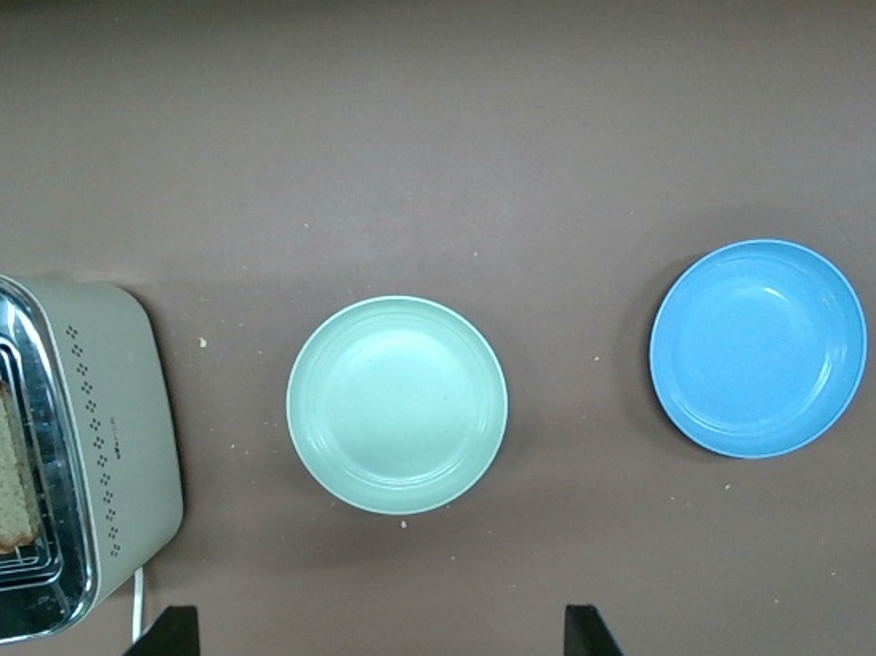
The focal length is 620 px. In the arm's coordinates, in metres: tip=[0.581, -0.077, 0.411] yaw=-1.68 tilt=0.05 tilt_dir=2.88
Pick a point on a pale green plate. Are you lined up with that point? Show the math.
Pale green plate: at (397, 404)
Going straight down, the gripper lands at: (415, 391)
Offset right in the image: about -0.017 m
Offset up in the image: about -0.012 m
Image right, in the arm's axes = (cos(yaw), sin(yaw)) = (cos(-1.68), sin(-1.68)) = (-0.109, -0.994)
Image up, in the arm's axes = (-sin(yaw), cos(yaw)) = (0.994, -0.109)
Move = offset right * image right + offset up * image up = -0.017 * (-0.109, -0.994) + (-0.012) * (0.994, -0.109) = (-0.010, 0.018) m
New position = tip + move = (0.581, -0.077) + (-0.010, 0.018) = (0.571, -0.059) m
Distance to move = sqrt((-0.010)^2 + 0.018^2) = 0.021 m
Lined up (within 0.02 m)? 0.021 >= 0.02, so no
